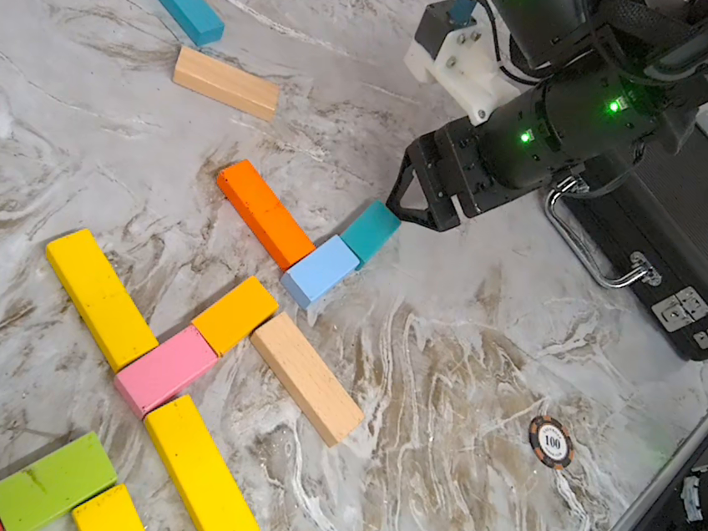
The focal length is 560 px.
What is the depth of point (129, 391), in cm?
33.6
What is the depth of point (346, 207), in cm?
48.4
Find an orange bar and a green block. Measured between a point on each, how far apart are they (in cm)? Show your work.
Orange bar: pixel (262, 211), depth ~ 43.0 cm
Green block: pixel (34, 496), depth ~ 29.8 cm
Offset across the image ~ 20.1 cm
Depth offset = 43.0 - 29.8 = 13.2 cm
Straight-line distance = sqrt(offset across the image**2 + depth offset**2) = sqrt(20.1**2 + 13.2**2) = 24.0 cm
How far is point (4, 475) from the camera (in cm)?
30.8
